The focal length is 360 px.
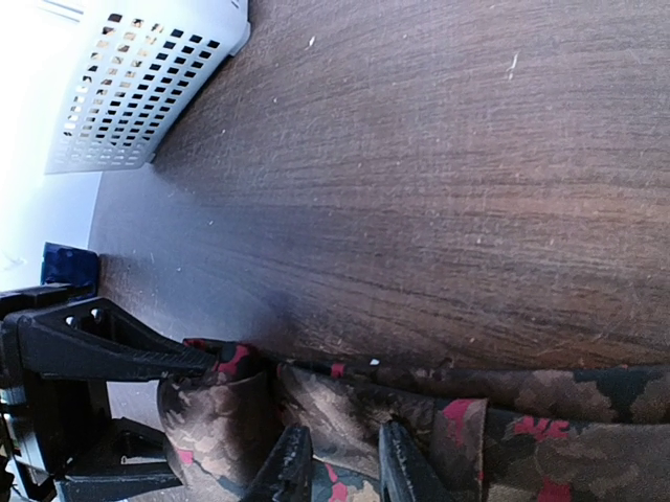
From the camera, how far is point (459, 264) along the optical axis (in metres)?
0.09

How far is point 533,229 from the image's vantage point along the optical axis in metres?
0.08

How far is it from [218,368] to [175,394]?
1.9 centimetres

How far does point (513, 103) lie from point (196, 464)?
15.6 cm

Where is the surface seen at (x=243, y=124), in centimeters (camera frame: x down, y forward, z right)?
(-7.0, 18.8, -5.5)

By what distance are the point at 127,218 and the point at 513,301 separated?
1.253 feet

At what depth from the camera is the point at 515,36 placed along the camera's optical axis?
3.48 inches

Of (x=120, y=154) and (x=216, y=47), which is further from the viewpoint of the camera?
(x=120, y=154)

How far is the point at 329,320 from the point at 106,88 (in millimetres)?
213

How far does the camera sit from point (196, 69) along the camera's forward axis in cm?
21.1

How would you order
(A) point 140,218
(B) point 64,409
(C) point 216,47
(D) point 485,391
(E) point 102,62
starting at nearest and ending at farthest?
(D) point 485,391, (B) point 64,409, (E) point 102,62, (C) point 216,47, (A) point 140,218

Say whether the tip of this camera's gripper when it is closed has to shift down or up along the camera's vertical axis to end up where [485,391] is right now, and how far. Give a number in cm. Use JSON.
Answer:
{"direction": "up", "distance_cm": 1.8}

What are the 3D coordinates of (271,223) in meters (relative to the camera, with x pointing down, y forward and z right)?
(-0.011, 0.154, -0.030)

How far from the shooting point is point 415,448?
0.247 ft

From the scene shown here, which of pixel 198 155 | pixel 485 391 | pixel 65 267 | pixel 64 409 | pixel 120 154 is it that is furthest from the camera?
pixel 65 267

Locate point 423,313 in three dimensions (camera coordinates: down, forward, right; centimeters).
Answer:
(1.8, 9.9, 2.4)

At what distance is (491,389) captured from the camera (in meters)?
0.08

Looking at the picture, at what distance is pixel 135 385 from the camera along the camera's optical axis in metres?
0.26

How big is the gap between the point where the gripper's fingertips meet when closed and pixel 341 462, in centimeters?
1.9

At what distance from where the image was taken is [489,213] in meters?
0.09

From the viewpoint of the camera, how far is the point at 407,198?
4.28 inches

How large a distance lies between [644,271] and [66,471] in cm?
21.2

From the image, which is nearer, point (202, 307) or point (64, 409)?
point (64, 409)

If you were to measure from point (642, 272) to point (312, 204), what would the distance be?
113mm

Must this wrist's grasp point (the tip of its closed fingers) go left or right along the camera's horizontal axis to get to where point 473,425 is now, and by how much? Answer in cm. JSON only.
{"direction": "right", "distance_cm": 3.1}

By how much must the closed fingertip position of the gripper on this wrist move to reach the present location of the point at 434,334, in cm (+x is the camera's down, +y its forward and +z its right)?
(-3.1, 0.3, 2.5)
